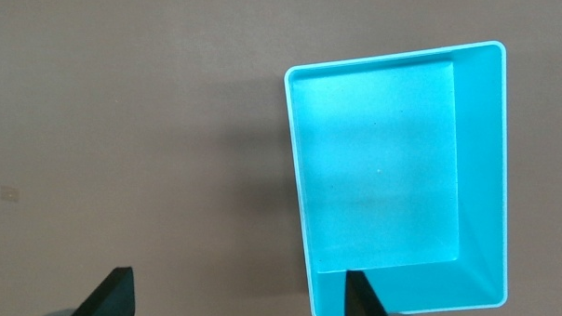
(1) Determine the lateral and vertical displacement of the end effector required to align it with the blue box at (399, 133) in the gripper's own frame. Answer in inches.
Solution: 7.9 in right and 1.6 in up.
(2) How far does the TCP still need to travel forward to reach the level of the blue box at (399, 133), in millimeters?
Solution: About 343 mm.
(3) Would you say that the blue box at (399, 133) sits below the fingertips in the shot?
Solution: No.
